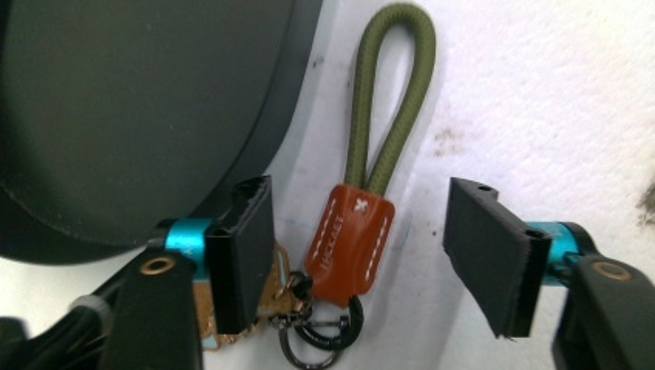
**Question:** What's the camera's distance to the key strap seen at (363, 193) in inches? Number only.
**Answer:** 4.5

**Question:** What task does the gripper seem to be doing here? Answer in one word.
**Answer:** Grasping

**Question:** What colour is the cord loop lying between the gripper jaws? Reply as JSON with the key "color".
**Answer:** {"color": "olive green"}

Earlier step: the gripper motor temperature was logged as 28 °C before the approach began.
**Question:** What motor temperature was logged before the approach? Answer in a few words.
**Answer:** 28 °C

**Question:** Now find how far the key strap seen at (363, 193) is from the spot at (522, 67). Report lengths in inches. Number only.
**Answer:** 2.8

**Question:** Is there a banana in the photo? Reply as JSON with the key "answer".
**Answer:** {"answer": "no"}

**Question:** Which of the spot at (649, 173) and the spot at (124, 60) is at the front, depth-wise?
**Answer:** spot at (649, 173)

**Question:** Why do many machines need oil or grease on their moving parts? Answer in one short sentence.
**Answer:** It reduces friction and wear between the parts.

